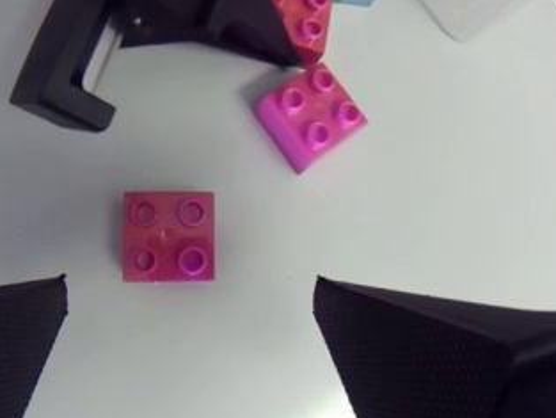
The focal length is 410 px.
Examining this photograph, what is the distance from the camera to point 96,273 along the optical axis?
143 mm

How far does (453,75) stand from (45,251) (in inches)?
8.51

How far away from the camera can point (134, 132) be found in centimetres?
15.4

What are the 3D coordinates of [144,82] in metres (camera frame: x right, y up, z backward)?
(-0.055, 0.053, -0.158)

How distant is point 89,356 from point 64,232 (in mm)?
51

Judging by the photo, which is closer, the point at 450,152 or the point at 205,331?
the point at 205,331

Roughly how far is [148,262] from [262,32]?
0.09m

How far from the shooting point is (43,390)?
0.13 m

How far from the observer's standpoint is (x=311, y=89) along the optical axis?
154 mm

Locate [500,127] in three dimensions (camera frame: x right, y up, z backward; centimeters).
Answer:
(12.8, 4.3, -20.1)

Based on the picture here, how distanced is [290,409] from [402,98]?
0.488 ft

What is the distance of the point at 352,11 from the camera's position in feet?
0.62

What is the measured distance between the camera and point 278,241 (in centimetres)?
16.2

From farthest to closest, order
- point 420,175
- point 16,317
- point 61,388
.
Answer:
point 420,175 > point 61,388 > point 16,317

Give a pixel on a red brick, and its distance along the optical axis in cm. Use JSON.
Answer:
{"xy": [169, 233], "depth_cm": 13.3}

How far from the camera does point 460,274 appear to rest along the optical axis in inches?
7.13

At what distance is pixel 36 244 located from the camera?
0.14 m

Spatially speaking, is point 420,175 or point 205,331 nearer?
point 205,331
